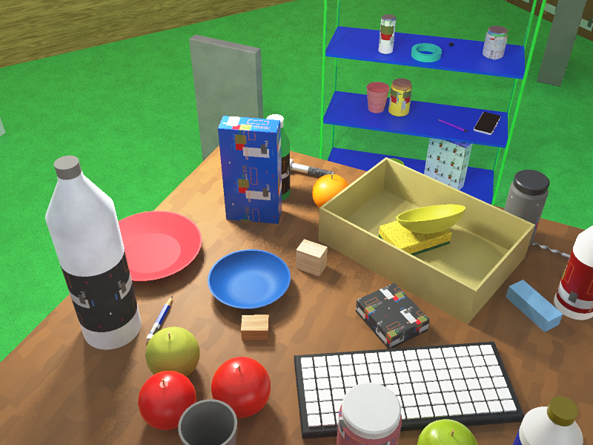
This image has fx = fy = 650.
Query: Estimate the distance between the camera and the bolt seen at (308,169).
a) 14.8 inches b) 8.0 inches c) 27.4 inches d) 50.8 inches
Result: d) 50.8 inches
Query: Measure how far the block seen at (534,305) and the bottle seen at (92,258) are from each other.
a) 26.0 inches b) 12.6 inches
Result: a) 26.0 inches
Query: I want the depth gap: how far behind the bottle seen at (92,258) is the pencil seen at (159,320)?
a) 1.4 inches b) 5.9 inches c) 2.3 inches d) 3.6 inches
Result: b) 5.9 inches
